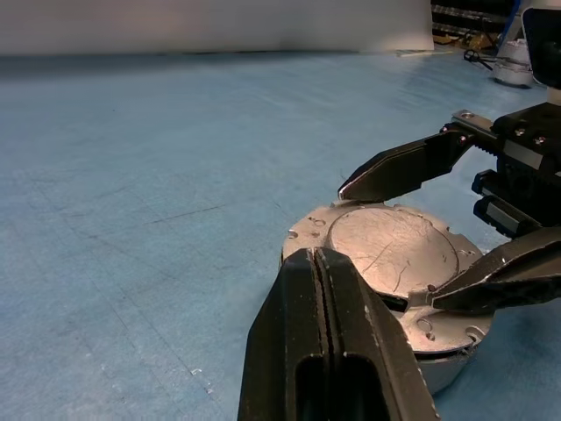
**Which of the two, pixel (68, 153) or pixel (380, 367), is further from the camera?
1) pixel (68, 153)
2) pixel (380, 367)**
1

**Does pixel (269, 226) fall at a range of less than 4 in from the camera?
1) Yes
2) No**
2

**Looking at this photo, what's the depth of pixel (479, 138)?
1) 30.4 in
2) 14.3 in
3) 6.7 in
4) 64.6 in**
3

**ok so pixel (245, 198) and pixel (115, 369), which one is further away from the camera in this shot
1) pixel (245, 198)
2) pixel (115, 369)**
1

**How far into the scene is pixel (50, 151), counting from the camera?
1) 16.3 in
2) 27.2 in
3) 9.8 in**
3

